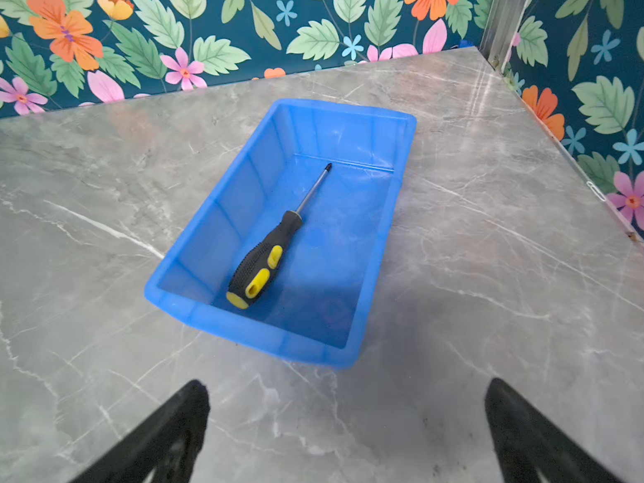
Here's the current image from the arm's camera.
Question: i need the depth for the blue plastic bin at [262, 334]
Answer: 0.15 metres

Question: Tell me the distance between the blue plastic bin at [262, 334] and the surface at [52, 16].
Answer: 0.48 metres

Question: If I'm looking through this camera, how far away is the black-and-yellow screwdriver at [267, 257]?
Answer: 0.22 metres

Question: I want to know how far the surface at [303, 101] is from the camera.
Answer: 0.26 metres

Question: distance from camera to the surface at [512, 129]?
Answer: 0.30 metres

Question: I'd like to know the distance between the black-and-yellow screwdriver at [267, 257] and the surface at [182, 135].
Answer: 0.24 metres

Question: Let me know the depth of the surface at [393, 35].
Answer: 0.38 metres

Question: What is the distance between the camera and the surface at [332, 141]?
Answer: 0.27 metres

